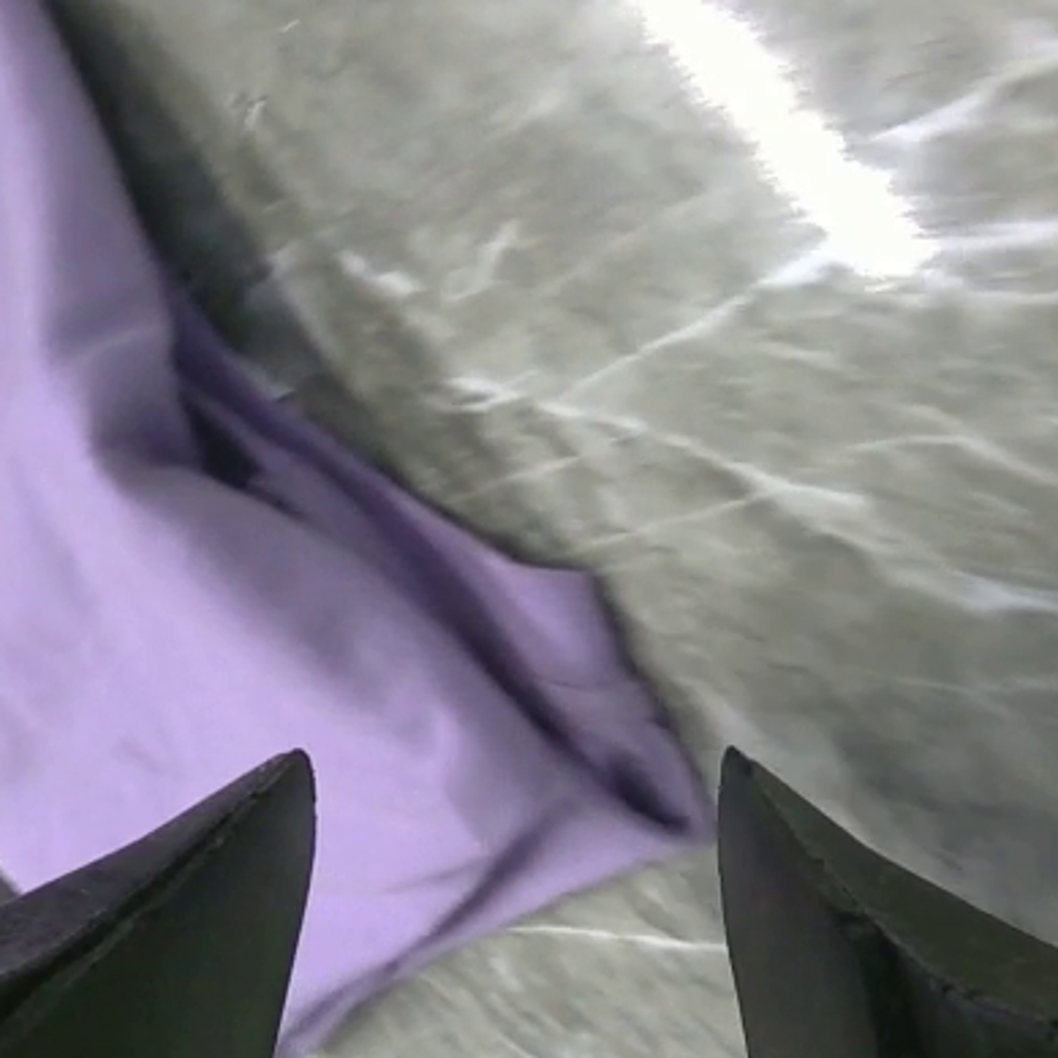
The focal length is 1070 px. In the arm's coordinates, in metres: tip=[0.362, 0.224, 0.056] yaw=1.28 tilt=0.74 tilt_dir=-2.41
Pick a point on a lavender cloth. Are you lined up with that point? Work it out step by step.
Lavender cloth: at (501, 727)
Where the gripper would land if lowered straight down: (672, 661)
Offset right in the image ≈ -0.018 m
Offset up in the image ≈ -0.009 m
Image right, in the arm's axes = (cos(yaw), sin(yaw)) = (cos(1.28), sin(1.28)) = (0.287, 0.958)
Image up, in the arm's axes = (-sin(yaw), cos(yaw)) = (-0.958, 0.287)
Move = offset right * image right + offset up * image up = -0.018 * (0.287, 0.958) + (-0.009) * (-0.958, 0.287) = (0.003, -0.020) m
Target = tip + move = (0.362, 0.224) + (0.003, -0.020) = (0.365, 0.204) m
Distance to move = sqrt(0.003^2 + (-0.020)^2) = 0.02022 m
Lined up (within 0.02 m)? 0.02022 >= 0.02, so no
